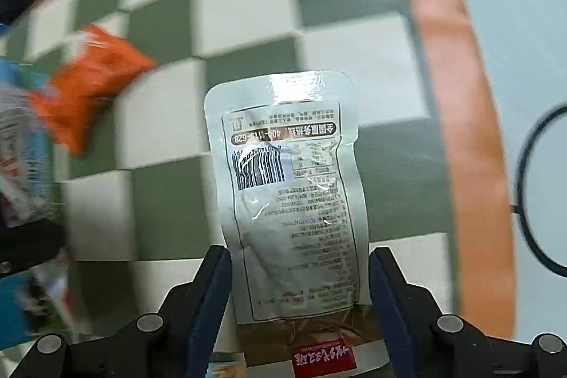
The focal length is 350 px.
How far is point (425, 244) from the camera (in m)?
0.216
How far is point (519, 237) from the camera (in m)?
0.204
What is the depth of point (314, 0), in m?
0.242
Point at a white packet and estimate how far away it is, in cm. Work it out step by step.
Position in the image: (293, 216)
Edge pixels: (224, 237), (366, 217)
Size in pixels = √((366 − 224)² + (237 − 217)²) = 143 px
Actual size ≈ 5.4 cm
Distance = focal length × actual size / size in pixels = 350 × 5.4 / 143 = 13.2 cm
